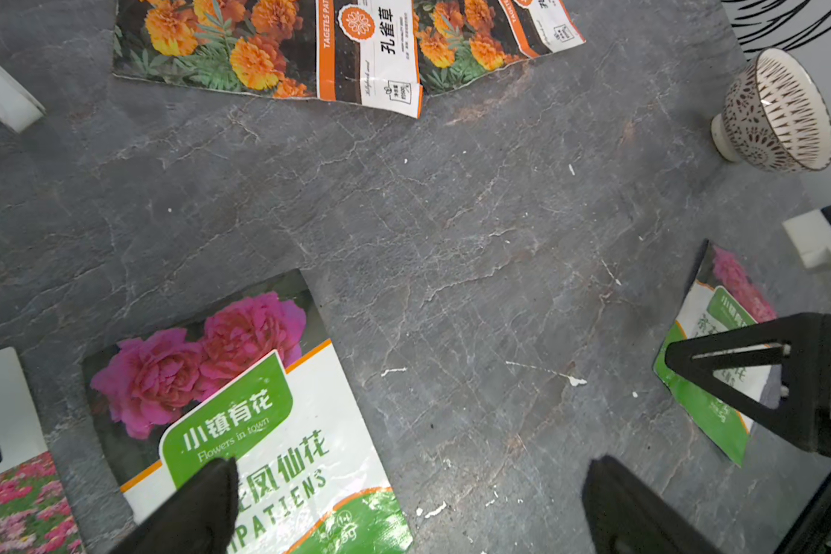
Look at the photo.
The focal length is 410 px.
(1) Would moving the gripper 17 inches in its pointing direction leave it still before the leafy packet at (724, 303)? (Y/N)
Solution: N
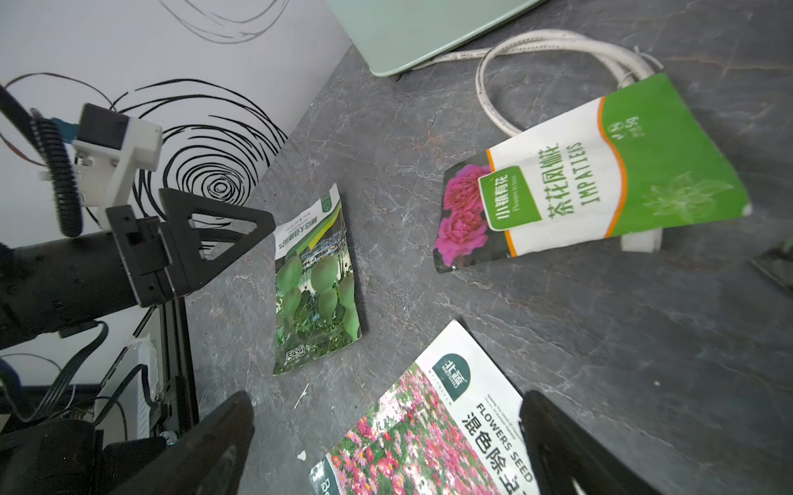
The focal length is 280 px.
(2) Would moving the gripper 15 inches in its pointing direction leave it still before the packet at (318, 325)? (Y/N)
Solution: N
